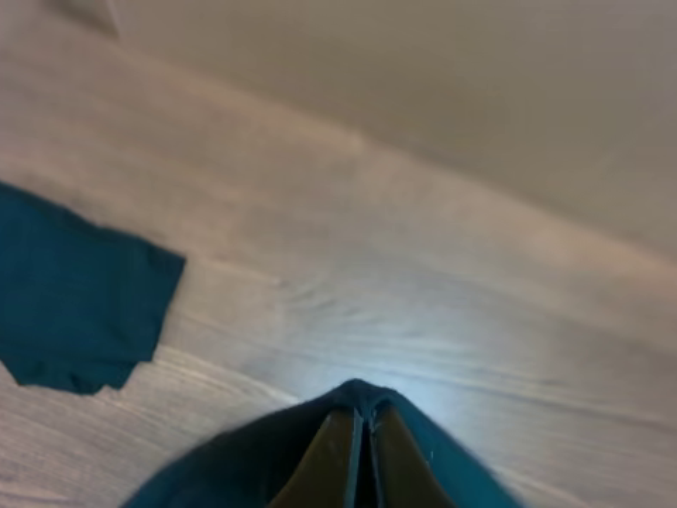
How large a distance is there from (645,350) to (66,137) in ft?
2.723

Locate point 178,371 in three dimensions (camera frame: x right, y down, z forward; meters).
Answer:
(-0.176, 0.131, 0.517)

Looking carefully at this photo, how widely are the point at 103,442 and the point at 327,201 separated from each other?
1.245 feet

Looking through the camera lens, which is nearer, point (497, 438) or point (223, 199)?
point (497, 438)

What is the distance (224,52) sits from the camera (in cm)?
63.5

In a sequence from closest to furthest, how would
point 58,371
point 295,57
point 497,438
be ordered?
point 58,371
point 497,438
point 295,57

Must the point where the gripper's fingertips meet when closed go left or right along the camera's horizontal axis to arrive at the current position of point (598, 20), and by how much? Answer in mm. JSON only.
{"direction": "right", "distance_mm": 249}

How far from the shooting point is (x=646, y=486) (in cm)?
53.6

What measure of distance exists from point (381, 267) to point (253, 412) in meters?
0.237

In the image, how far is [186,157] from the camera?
626mm

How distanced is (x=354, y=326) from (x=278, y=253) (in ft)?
0.440

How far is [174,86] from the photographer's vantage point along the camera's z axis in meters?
0.669

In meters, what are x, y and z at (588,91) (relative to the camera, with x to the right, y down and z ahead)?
(0.280, -0.182, 0.494)

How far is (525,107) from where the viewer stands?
1.780 ft

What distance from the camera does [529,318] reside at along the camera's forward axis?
0.604m

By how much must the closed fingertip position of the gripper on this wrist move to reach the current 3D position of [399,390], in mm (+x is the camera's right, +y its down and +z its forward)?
(69, 129, 448)

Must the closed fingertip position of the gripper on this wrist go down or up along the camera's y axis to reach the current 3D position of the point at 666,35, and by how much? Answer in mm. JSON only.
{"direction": "up", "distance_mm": 244}

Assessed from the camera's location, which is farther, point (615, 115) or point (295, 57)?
point (295, 57)

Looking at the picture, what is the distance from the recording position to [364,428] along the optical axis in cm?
8.5

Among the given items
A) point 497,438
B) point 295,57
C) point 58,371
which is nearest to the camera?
point 58,371

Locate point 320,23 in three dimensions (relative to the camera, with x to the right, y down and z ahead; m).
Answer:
(-0.020, -0.272, 0.542)

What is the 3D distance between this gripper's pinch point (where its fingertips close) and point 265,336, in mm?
465

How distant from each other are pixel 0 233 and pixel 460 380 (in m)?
0.531

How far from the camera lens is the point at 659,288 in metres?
0.654

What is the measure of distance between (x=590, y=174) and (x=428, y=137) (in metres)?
0.225

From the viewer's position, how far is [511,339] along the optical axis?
0.589 metres
